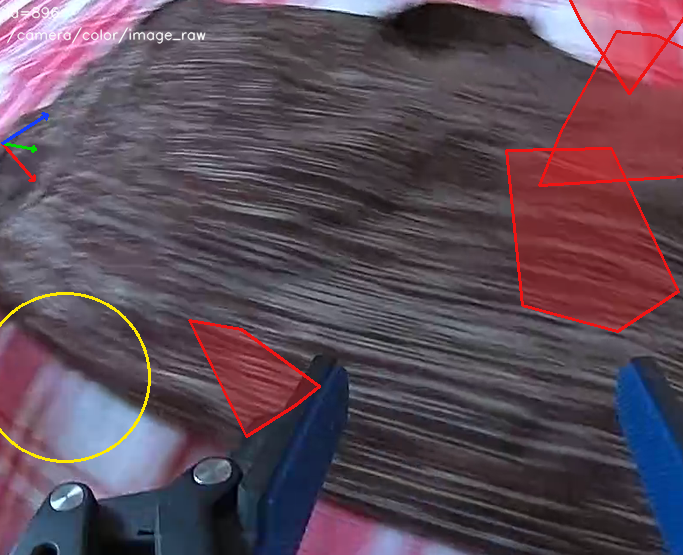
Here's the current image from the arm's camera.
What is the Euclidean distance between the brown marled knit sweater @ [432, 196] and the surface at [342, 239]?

It's about 0.040 m.

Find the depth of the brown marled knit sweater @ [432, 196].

Around 0.207 m.

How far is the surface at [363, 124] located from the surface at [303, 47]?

0.091 m or so.

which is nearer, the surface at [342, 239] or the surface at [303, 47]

Closer: the surface at [342, 239]

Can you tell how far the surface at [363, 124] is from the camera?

0.230 m or so.

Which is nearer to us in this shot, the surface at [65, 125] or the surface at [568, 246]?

Going with the surface at [568, 246].

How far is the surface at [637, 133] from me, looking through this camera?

I'd estimate 0.209 m.

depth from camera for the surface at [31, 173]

Estimated at 0.280 m.

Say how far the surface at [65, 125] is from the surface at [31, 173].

Looks like 0.036 m.

